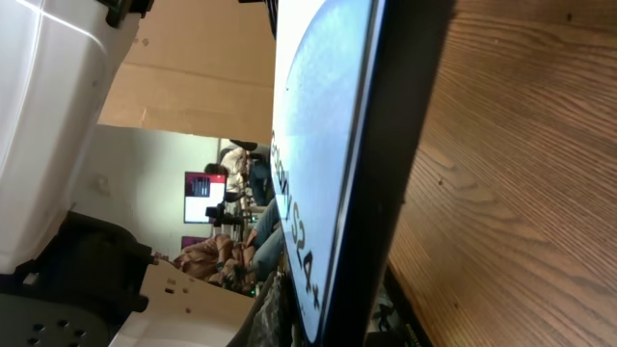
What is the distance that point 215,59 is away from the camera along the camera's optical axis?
80.4 centimetres

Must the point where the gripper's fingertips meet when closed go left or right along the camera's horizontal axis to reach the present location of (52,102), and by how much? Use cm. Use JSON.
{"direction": "left", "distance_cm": 13.3}

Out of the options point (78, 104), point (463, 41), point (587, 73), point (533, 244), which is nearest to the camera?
point (78, 104)

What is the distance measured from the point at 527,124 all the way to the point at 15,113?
0.380 m

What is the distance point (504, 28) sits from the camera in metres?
0.323

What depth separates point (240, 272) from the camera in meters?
1.801

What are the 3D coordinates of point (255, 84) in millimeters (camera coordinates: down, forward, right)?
(-233, 830, -132)

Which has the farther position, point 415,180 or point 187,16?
point 187,16

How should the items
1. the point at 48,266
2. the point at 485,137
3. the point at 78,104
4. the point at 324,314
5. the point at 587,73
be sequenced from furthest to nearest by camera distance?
the point at 485,137 → the point at 587,73 → the point at 48,266 → the point at 78,104 → the point at 324,314

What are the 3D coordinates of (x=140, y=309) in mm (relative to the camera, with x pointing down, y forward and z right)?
(106, 238, -127)

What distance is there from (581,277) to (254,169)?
343.1 centimetres

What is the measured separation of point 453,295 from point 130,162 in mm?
3874

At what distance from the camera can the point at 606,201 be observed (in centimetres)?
22.8

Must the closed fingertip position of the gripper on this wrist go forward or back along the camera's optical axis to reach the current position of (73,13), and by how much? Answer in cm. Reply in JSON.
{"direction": "forward", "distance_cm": 5.4}

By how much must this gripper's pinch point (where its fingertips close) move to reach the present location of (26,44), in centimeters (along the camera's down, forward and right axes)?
(-9.6, 5.3, -13.3)

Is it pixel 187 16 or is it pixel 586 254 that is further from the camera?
pixel 187 16

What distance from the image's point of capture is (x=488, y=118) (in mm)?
334

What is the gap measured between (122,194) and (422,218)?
3.867 m

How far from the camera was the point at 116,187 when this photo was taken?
139.79 inches

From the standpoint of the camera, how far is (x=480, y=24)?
0.354m

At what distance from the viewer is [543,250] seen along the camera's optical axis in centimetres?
26.8

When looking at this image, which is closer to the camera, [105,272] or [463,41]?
[105,272]

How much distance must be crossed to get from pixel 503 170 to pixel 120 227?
0.369 meters

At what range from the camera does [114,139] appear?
3502 mm

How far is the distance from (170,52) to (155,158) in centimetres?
313.7

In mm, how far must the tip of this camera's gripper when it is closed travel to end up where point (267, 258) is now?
1857

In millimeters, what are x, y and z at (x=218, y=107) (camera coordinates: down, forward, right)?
(-173, 838, -234)
